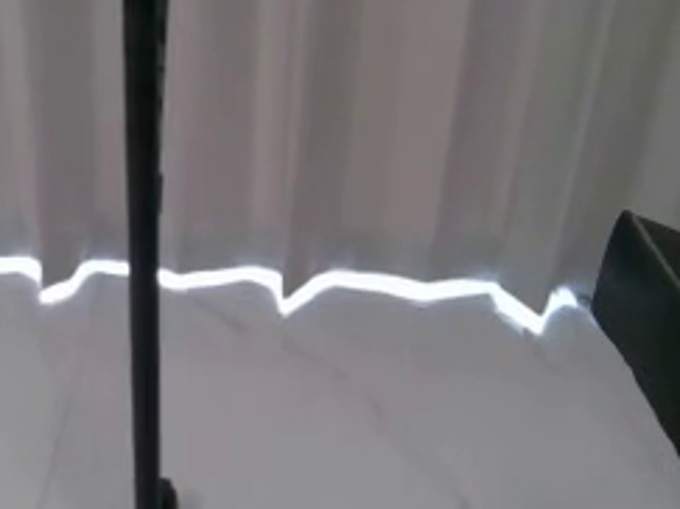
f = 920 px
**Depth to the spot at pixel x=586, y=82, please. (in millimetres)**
1401 mm

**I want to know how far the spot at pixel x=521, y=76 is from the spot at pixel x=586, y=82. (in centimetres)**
9.0 cm

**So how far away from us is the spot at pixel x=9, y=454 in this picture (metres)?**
1.097 m

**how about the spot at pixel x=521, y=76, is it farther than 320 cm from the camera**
no

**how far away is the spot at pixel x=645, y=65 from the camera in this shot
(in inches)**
55.2 in

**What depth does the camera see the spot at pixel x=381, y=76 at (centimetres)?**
137.6 cm

